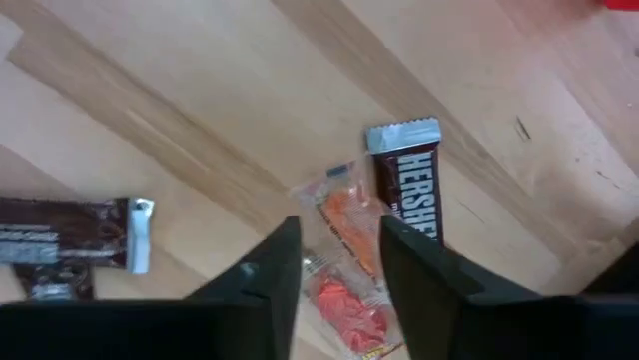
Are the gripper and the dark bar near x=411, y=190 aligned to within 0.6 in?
No.

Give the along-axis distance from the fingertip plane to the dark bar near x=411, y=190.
It's 1.4 in.

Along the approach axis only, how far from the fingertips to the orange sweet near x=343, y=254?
Still 1.5 in.

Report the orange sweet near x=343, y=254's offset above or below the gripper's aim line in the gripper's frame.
Looks like 1.3 in down.

